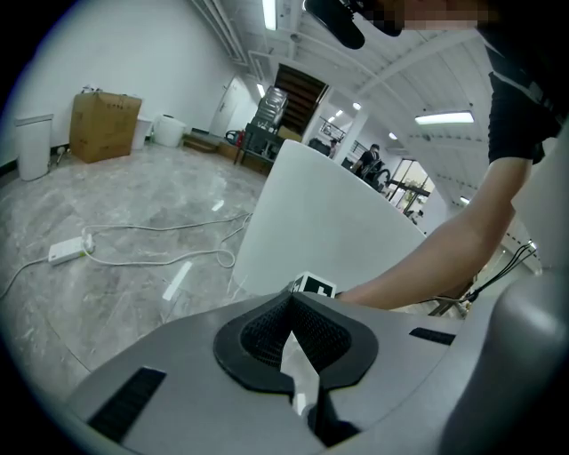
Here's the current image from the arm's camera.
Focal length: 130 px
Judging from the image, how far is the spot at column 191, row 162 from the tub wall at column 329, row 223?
approx 208.8 cm
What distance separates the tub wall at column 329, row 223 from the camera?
Approximately 37.6 cm.
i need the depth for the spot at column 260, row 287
Depth: 51.3 cm.
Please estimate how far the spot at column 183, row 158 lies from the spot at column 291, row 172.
Roughly 208.5 cm.
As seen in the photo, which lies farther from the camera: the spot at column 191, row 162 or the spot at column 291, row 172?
The more distant is the spot at column 191, row 162.
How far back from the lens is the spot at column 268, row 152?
283.8 cm from the camera.
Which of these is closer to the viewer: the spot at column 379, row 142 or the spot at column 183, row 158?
The spot at column 183, row 158 sits closer.
